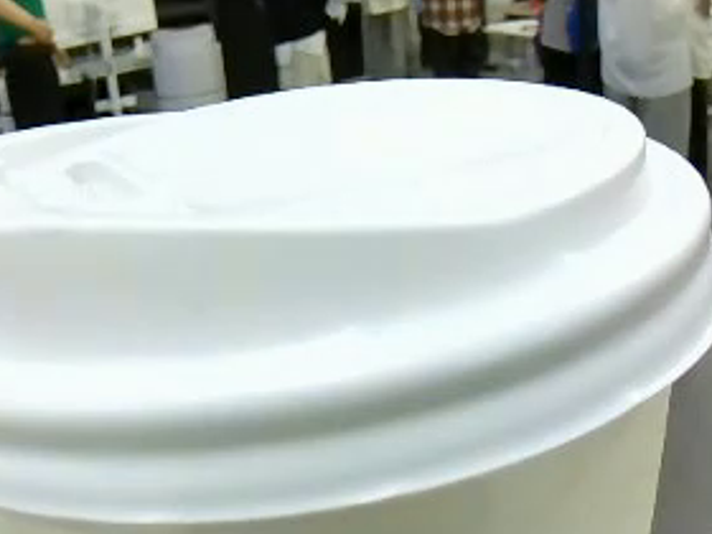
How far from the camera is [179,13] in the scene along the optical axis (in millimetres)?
6594

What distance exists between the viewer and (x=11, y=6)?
3.93 meters

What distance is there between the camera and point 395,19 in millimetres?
5225

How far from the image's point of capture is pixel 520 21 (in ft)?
14.54
